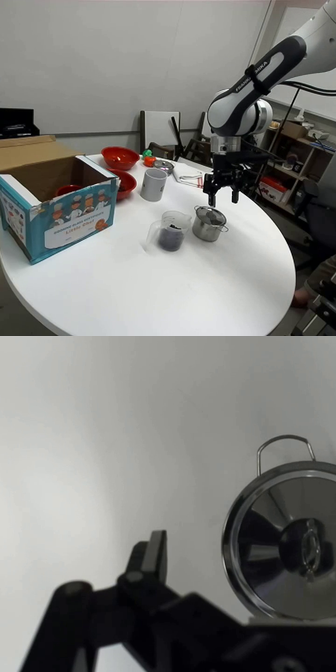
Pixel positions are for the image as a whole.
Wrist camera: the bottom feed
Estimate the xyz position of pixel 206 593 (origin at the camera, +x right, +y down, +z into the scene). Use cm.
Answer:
(3.1, 7.1, 27.3)

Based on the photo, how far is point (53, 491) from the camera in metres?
0.293

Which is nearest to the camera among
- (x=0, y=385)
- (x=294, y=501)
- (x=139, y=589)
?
(x=139, y=589)

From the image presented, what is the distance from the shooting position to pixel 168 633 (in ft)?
0.306

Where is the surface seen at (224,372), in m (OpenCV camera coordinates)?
(0.046, -0.107, 0.276)

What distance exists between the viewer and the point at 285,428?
26.8 cm

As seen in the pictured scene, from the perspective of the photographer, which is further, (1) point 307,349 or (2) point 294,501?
(1) point 307,349

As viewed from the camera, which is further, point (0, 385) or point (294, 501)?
point (0, 385)

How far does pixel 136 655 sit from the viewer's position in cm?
11.3

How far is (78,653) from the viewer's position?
0.084m

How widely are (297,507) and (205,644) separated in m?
0.156

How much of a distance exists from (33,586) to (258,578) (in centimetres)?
18.8

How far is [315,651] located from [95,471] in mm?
235

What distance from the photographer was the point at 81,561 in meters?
0.289

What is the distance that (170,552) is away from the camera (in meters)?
0.277

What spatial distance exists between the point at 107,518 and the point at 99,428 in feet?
0.244

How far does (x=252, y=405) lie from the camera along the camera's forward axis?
0.272m
